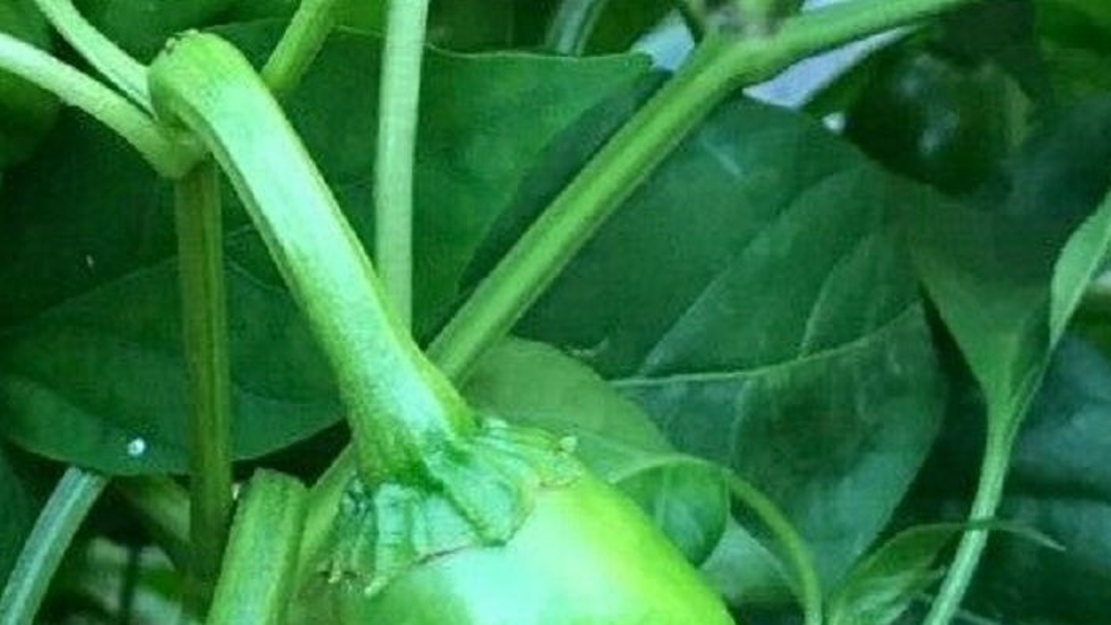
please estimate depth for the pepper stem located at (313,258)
It's 22.8 cm away.
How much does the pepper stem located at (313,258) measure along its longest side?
2.5 cm end to end.
